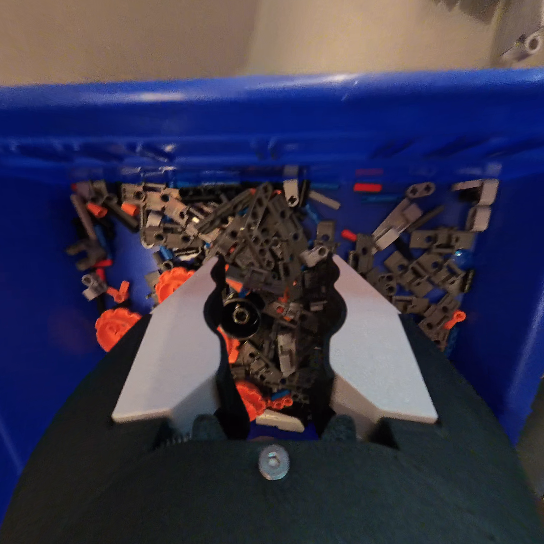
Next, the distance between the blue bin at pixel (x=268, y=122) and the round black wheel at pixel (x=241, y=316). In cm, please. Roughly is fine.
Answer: Approximately 12 centimetres.
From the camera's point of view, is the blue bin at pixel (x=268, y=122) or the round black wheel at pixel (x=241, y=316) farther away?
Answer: That would be the round black wheel.
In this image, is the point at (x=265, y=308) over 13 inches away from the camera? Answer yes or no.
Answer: No.
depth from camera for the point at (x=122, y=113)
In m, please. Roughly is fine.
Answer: I'd say 0.07 metres.
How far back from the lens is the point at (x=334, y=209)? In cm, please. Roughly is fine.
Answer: The camera is 16 centimetres from the point at (x=334, y=209).
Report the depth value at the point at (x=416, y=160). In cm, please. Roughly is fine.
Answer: 12 centimetres.
